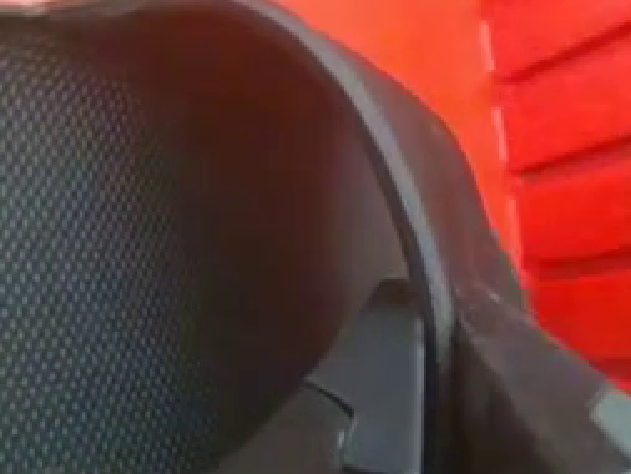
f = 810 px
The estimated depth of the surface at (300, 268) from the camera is 0.149 meters.
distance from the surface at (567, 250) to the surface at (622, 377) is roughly 0.043 meters
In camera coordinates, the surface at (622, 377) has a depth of 0.250 meters.
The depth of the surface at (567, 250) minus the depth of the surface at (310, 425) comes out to 0.194 meters.
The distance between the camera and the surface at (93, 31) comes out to 0.136 meters.
